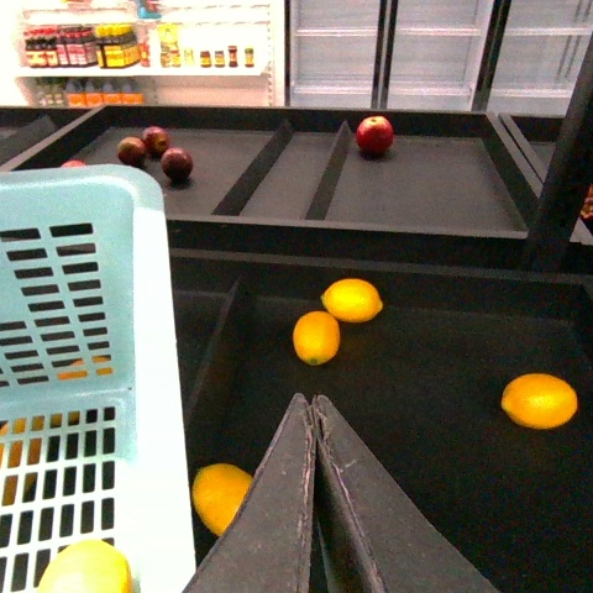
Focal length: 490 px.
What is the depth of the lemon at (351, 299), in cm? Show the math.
True span ≈ 8.0 cm
Edges: (335, 283), (371, 319)
Apparent span = √((371 - 335)² + (319 - 283)²) = 51 px
Distance from the camera = focal length · true span / apparent span = 490 · 8.0 / 51 = 76.9 cm
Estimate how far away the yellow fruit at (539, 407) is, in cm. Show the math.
True span ≈ 6.6 cm
Edges: (539, 373), (539, 428)
Apparent span = 428 - 373 = 55 px
Distance from the camera = focal length · true span / apparent span = 490 · 6.6 / 55 = 58.8 cm
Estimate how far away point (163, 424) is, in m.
0.19
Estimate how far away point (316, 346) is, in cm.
68.7
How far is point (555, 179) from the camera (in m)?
0.69
